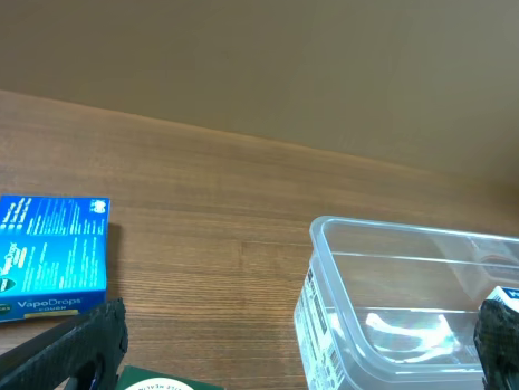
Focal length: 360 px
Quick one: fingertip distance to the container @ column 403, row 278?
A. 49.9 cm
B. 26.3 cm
B. 26.3 cm
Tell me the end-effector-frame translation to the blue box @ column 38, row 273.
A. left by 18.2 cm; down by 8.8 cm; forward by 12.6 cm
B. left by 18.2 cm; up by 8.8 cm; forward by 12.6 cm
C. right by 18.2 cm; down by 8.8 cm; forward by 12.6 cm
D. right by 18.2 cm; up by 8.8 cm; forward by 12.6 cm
A. left by 18.2 cm; down by 8.8 cm; forward by 12.6 cm
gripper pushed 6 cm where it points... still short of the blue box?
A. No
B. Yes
B. Yes
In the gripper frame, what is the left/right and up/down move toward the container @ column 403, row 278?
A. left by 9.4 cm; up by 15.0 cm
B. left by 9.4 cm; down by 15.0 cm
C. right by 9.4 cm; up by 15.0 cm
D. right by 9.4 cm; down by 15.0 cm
D. right by 9.4 cm; down by 15.0 cm
